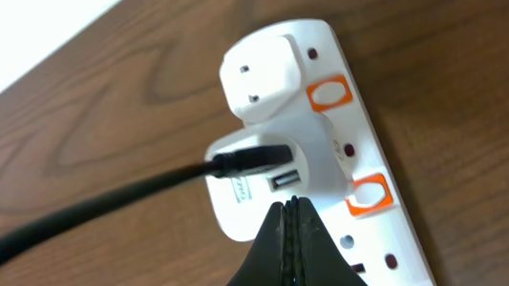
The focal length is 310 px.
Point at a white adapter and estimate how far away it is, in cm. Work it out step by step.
Pixel: (292, 94)
Opposite edges: (214, 209), (378, 144)
Size in pixels = sqrt((378 - 214)^2 + (209 - 144)^2) = 176 px
Real size: about 8.7 cm
Depth = focal length * real size / size in pixels = 310 * 8.7 / 176 = 15.3 cm
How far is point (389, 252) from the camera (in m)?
0.145
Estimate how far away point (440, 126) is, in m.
0.162
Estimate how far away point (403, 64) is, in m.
0.172
